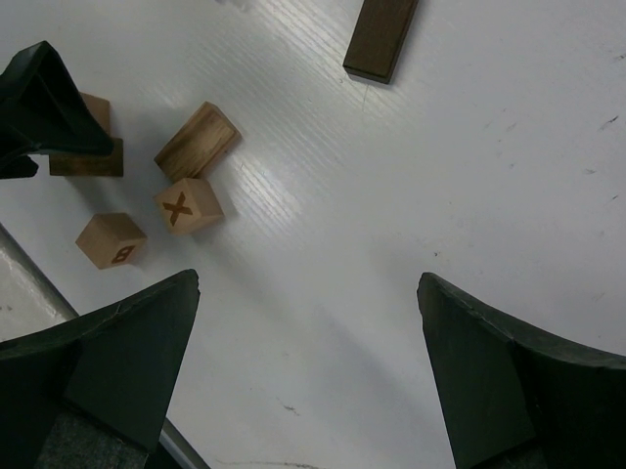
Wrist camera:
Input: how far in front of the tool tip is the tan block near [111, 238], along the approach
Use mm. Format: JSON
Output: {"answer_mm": 90}
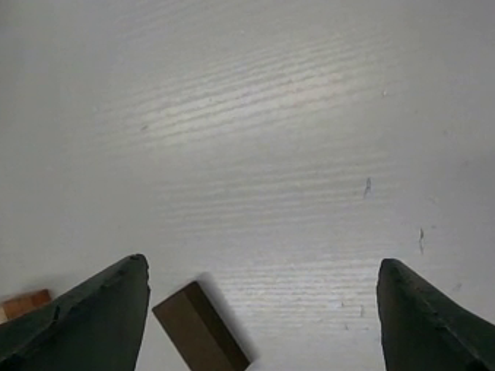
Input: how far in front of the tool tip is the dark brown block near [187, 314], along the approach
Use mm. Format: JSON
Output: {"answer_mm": 79}
